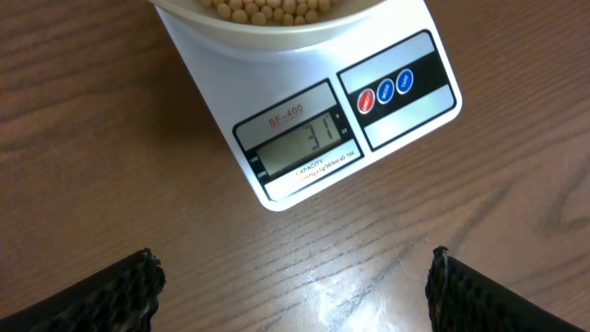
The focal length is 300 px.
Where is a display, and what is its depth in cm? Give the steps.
Position in the image: (308, 141)
Endpoints: (263, 163), (336, 126)
Span in the image = √((336 - 263)² + (163 - 126)²) = 82 px
Actual span ≈ 5.2 cm
Distance from the camera = focal length · actual span / span in the image = 300 · 5.2 / 82 = 19.0 cm
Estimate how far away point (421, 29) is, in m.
0.19
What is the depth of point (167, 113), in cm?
19.9
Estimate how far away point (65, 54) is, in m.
0.19
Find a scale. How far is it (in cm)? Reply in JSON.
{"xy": [318, 107], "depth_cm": 18.9}
